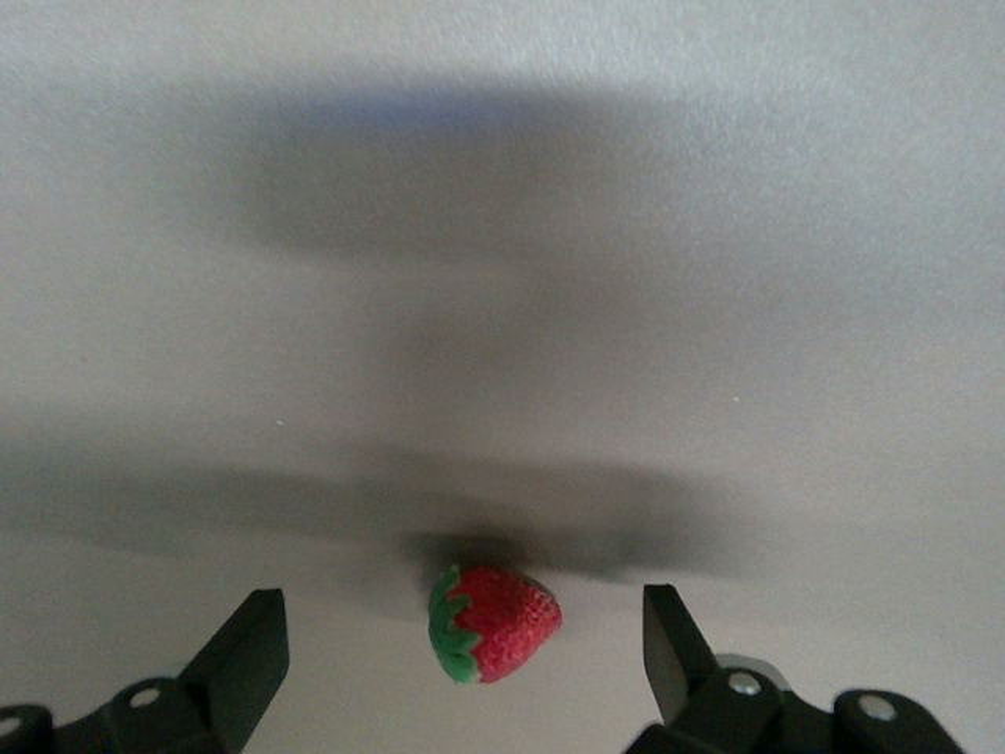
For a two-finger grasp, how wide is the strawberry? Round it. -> I'd estimate 4 centimeters.
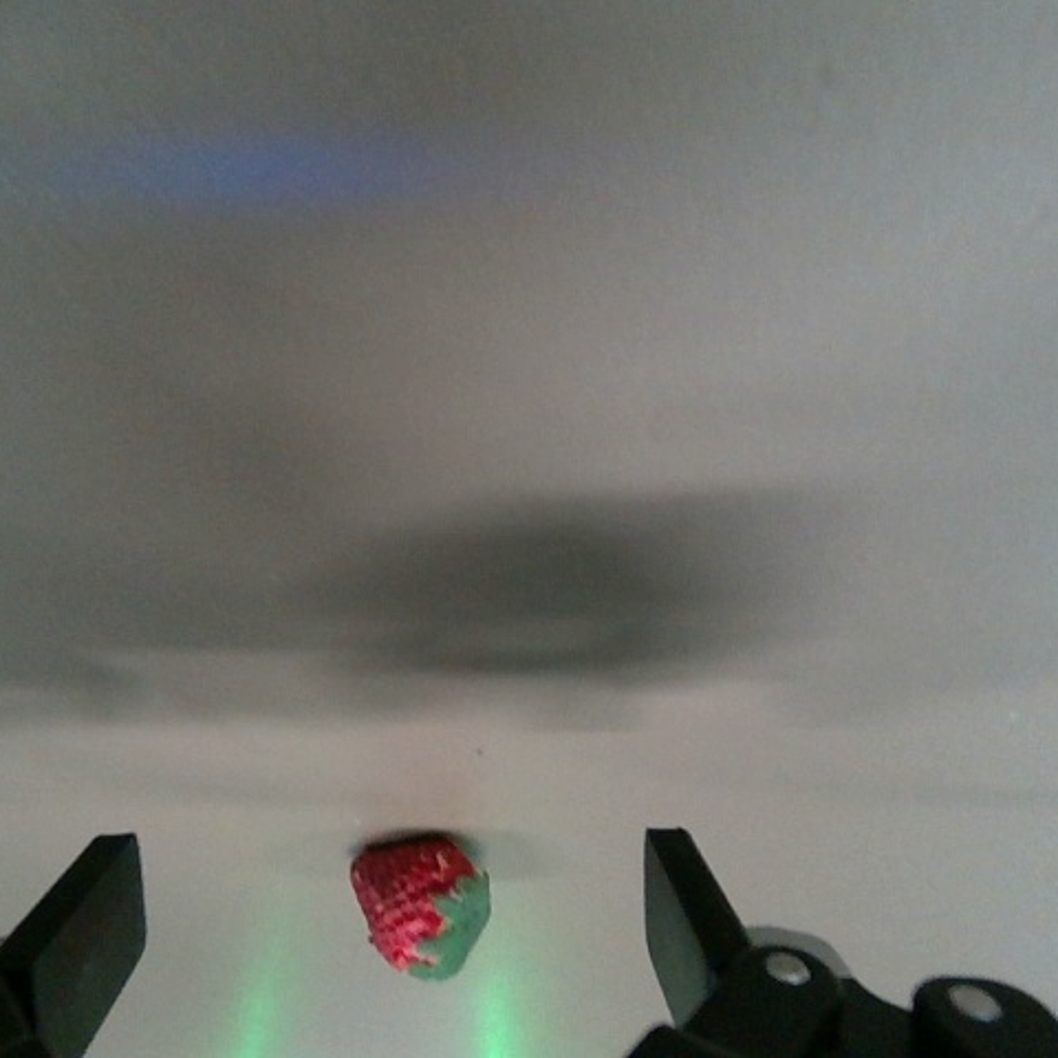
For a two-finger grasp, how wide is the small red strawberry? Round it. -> I'd estimate 3 centimeters.
